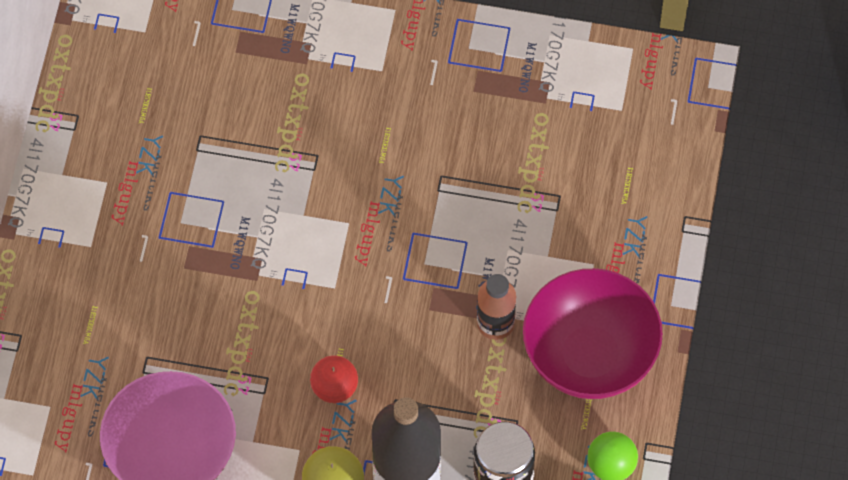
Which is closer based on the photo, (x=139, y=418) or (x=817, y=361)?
(x=139, y=418)

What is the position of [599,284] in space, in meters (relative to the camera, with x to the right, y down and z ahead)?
(0.237, 0.060, 4.537)

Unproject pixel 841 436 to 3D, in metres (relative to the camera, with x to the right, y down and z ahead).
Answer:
(0.680, 0.320, 5.467)

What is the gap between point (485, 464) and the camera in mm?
4371

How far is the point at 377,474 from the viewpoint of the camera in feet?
14.145

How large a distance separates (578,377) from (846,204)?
1.256 metres

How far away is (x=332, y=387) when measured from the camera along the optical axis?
446.4 centimetres

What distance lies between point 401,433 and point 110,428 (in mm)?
462

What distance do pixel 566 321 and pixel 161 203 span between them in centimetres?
58.5

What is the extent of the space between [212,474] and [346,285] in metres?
0.338

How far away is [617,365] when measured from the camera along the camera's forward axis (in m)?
4.529

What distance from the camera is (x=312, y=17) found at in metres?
4.764

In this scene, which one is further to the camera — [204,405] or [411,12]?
[411,12]

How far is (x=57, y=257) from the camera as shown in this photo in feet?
15.105

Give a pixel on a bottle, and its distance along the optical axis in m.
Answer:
(496, 307), 4.465 m

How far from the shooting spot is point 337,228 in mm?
4622

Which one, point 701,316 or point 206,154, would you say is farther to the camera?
point 701,316

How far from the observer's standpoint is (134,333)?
14.945 feet
